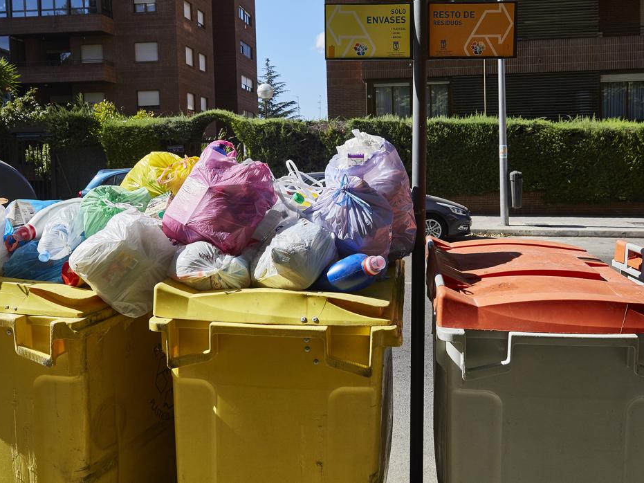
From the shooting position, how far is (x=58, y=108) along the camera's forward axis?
22.8m

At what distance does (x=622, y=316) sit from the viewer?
2140 mm

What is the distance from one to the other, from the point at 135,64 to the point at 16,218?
37943 mm

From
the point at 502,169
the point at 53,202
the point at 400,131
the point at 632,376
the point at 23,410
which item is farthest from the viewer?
the point at 400,131

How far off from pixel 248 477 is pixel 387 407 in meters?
0.70

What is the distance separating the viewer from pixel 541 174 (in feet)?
63.8

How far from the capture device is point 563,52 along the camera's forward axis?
2267 cm

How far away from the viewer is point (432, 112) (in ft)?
78.1

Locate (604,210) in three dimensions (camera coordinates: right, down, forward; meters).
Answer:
(8.45, -0.92, 19.60)

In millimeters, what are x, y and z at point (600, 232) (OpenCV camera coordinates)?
(6431, -216, 15177)

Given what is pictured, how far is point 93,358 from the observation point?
8.32 feet

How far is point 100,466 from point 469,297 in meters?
1.54

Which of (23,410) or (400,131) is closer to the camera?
(23,410)

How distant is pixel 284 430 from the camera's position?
7.78ft

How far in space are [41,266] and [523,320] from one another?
6.28ft

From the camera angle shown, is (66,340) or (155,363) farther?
(155,363)

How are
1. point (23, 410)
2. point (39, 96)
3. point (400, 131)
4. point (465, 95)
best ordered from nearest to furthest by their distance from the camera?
1. point (23, 410)
2. point (400, 131)
3. point (465, 95)
4. point (39, 96)

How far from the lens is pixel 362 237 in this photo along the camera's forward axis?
2.62m

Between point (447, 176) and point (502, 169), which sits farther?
point (447, 176)

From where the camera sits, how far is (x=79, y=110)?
2264 cm

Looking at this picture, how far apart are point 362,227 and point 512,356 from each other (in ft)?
2.56

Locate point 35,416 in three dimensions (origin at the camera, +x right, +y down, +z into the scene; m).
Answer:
(-1.06, 0.65, 2.55)

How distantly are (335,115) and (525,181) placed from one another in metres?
7.51
